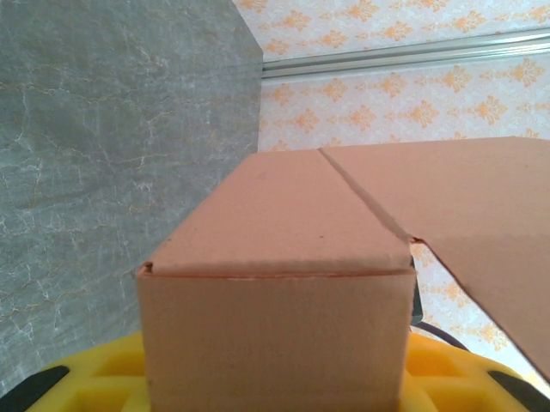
Need depth of the box wall at (275, 326) from the camera. I need it in centimetres. No need to be exact. 5 cm
Estimate the distance between the camera and the point at (420, 43). I need it in centimetres. No need to be exact. 69 cm
Give me the depth of the point at (260, 186). I need it in centimetres. No need to be exact. 9 cm
Which of these two is further from the camera: the point at (108, 250), the point at (278, 13)? the point at (278, 13)
